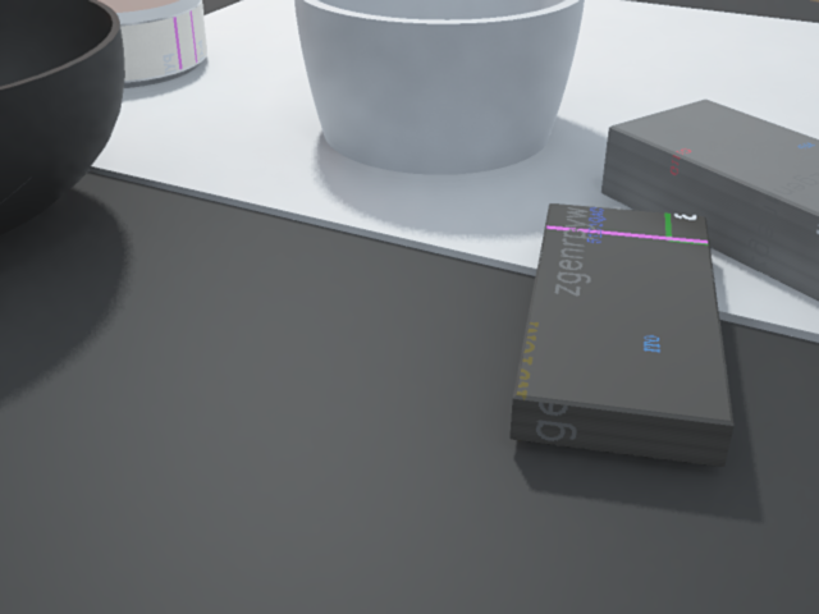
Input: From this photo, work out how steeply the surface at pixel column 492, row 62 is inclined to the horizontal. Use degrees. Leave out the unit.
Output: 85
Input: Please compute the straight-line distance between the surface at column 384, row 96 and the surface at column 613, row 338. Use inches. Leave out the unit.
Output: 5.8
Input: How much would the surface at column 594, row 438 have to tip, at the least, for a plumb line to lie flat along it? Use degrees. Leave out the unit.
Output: 0
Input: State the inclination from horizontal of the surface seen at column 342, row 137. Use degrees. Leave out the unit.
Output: 77
